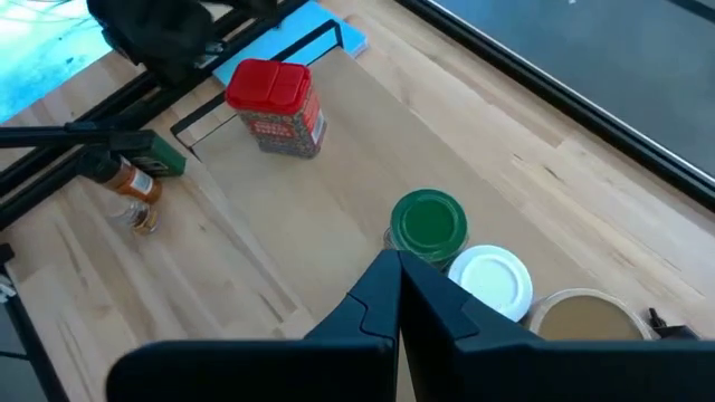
Checking: how far is the tan-topped jar at (581, 318) from the white-topped jar at (489, 283)? Roughly is fine. Write numbers in words. five centimetres
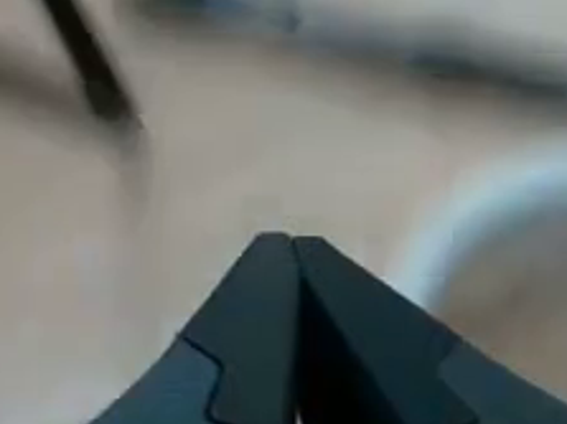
Checking: how far is the spot at pixel (235, 62) from the spot at pixel (532, 151)? Roughly is fine. Write numbers in words. eight centimetres
